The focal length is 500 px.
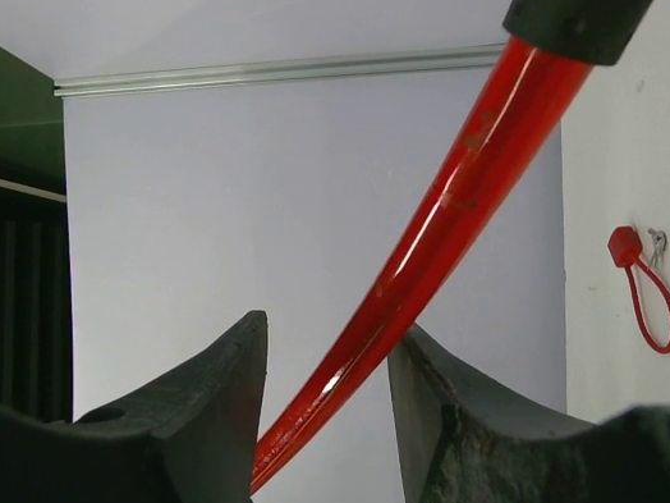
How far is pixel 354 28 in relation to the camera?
0.789 m

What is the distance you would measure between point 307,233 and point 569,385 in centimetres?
49.2

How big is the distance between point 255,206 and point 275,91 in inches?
8.50

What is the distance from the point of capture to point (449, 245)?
9.0 centimetres

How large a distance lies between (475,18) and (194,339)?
0.726 meters

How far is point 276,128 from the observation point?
925mm

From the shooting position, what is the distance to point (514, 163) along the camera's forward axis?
79 mm

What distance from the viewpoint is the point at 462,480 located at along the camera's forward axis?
62mm

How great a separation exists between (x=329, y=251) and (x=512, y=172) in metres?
0.823

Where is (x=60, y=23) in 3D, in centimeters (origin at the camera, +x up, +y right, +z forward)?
(33.8, -40.7, 73.6)

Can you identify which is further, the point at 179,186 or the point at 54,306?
the point at 54,306

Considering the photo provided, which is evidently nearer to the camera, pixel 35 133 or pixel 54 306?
pixel 35 133

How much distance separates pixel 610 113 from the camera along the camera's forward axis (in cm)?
58.5

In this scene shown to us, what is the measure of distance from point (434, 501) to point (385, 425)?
2.733 feet

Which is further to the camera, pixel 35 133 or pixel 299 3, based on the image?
pixel 35 133

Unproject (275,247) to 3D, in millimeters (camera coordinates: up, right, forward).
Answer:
(7, -109, 917)

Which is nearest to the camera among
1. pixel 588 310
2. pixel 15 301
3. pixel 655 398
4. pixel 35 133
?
pixel 655 398

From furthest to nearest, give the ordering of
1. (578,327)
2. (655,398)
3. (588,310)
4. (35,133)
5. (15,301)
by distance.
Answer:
(15,301)
(35,133)
(578,327)
(588,310)
(655,398)

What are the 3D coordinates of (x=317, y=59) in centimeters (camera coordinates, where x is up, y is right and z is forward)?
(34.0, -3.1, 89.2)

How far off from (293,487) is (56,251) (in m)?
1.909

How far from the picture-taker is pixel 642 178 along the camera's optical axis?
0.504 meters

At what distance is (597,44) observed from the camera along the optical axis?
6.8 cm

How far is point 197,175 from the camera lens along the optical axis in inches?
37.26
